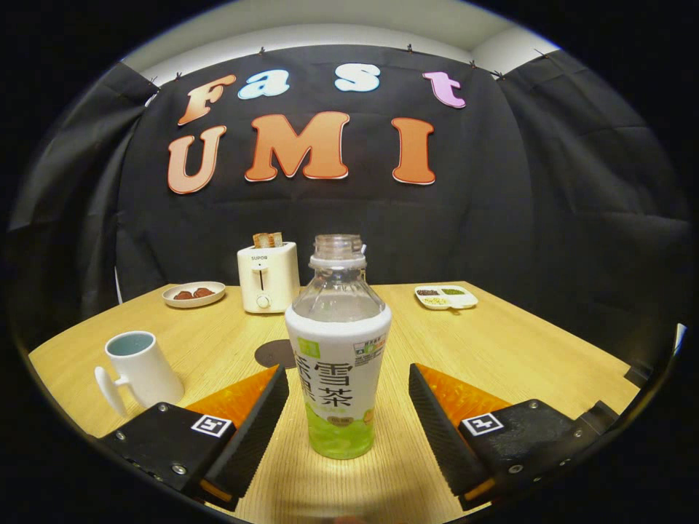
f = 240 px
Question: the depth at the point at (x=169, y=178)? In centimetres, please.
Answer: Approximately 76.6 centimetres.

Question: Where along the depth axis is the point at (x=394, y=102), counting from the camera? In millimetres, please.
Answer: Approximately 712 millimetres.

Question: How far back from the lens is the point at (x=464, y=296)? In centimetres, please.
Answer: Approximately 56.9 centimetres.

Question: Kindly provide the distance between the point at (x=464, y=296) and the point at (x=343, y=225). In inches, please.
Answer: Approximately 17.7 inches.

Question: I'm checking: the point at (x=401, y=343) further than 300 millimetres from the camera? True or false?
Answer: True.

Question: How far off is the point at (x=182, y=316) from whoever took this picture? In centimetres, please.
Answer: Approximately 48.2 centimetres.

